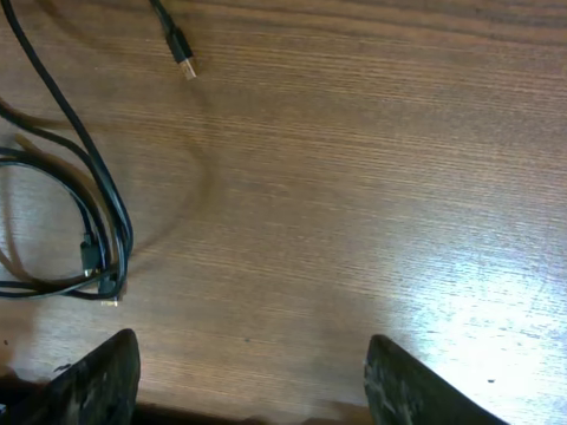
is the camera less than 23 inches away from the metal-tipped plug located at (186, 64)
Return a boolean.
True
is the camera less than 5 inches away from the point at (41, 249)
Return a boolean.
False
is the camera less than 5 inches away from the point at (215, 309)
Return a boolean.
False
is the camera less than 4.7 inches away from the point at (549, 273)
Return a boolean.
False
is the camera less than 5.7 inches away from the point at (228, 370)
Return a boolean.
False
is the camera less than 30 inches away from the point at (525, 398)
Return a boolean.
True
